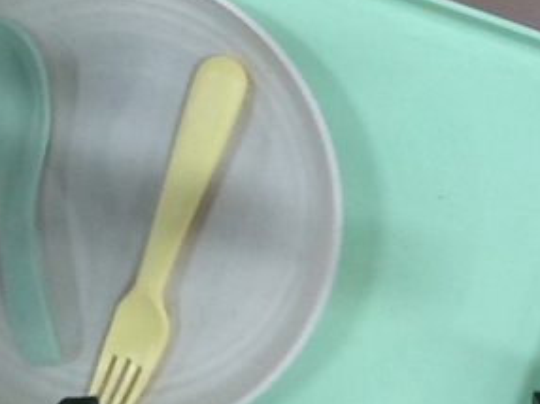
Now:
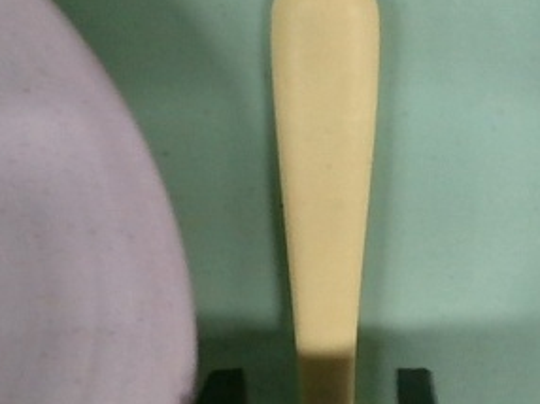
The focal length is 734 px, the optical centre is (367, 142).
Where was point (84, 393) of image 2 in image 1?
[274, 309]
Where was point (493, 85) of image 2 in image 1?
[529, 222]
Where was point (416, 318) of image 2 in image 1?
[453, 327]
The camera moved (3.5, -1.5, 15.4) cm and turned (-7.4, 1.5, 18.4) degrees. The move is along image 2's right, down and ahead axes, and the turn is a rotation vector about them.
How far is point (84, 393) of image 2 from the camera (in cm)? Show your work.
Same point in image 1: (274, 309)
Lens distortion: small
With the camera's turn undone = (274, 309) rotated by (7.4, -1.5, -18.4) degrees = (299, 237)
Disparity in x = 299 − 84 = 215 px
Pixels from centre = 299 − 367 = -68 px
Depth = (focal length × move right − pixels from centre × move ahead) ÷ disparity = (734 × 3.5 − (-68) × 15.4) ÷ 215 = (2569 − (-1047.2)) ÷ 215 = 3616.2 ÷ 215 = 16.8 cm
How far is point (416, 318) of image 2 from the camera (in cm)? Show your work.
Same point in image 1: (453, 327)
Lens distortion: small
With the camera's turn undone = (453, 327) rotated by (7.4, -1.5, -18.4) degrees = (470, 198)
Disparity in y = 198 − 318 = -120 px
Pixels from centre = 198 − 142 = 56 px
Depth = (focal length × move down − pixels from centre × move ahead) ÷ disparity = (734 × (-1.5) − 56 × 15.4) ÷ (-120) = (-1101 − 862.4) ÷ (-120) = -1963.4 ÷ (-120) = 16.4 cm
